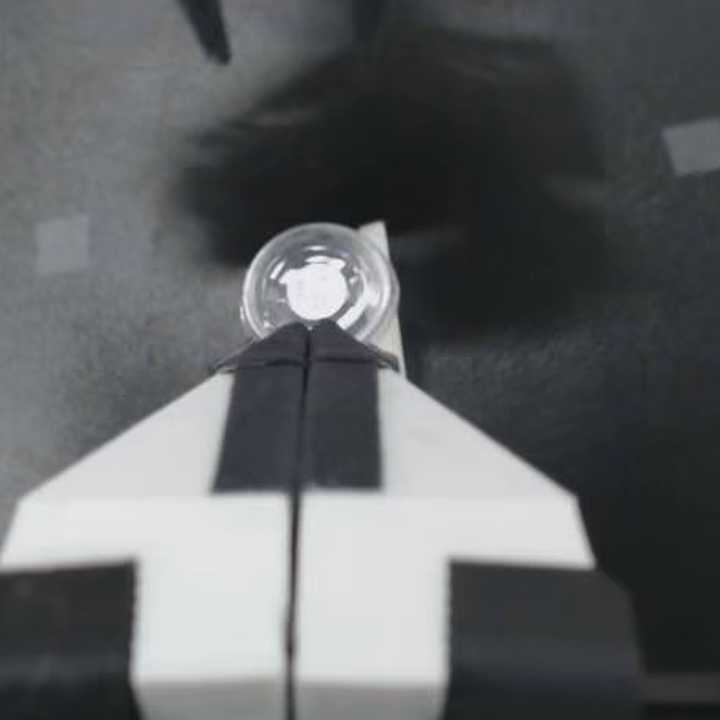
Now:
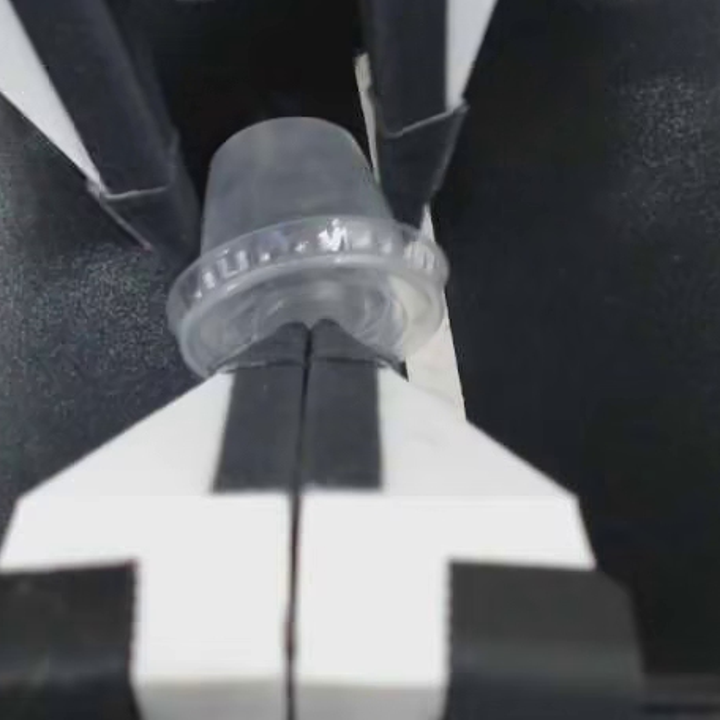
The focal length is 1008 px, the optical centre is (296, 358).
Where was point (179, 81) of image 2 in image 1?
[255, 234]
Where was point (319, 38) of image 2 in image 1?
[339, 215]
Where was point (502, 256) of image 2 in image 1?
[439, 337]
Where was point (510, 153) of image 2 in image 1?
[446, 281]
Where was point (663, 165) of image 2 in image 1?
[533, 291]
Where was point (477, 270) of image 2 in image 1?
[425, 345]
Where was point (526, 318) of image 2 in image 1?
[452, 372]
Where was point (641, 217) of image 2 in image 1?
[520, 318]
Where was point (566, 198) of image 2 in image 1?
[477, 307]
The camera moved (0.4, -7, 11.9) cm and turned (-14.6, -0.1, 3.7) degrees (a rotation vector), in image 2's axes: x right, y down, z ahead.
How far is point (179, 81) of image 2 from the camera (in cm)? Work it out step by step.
Match in image 1: (255, 234)
Lens distortion: small
Without the rotation = (255, 234) rotated by (14.6, 0.1, -3.7) degrees = (237, -38)
Parallax in y = -38 - 81 = -119 px
Pixels from centre = -38 - 358 = -396 px
Depth = (focal length * move down - pixels from centre * move ahead) / parallax = (1008 * (-7) - (-396) * 11.9) / (-119) = (-7056 - (-4712.4)) / (-119) = -2343.6 / (-119) = 19.7 cm
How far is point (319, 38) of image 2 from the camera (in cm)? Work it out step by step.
Match in image 1: (339, 215)
Lens distortion: small
Without the rotation = (339, 215) rotated by (14.6, 0.1, -3.7) degrees = (325, -66)
Parallax in y = -66 - 38 = -104 px
Pixels from centre = -66 - 358 = -424 px
Depth = (focal length * move down - pixels from centre * move ahead) / parallax = (1008 * (-7) - (-424) * 11.9) / (-104) = (-7056 - (-5045.6)) / (-104) = -2010.4 / (-104) = 19.3 cm
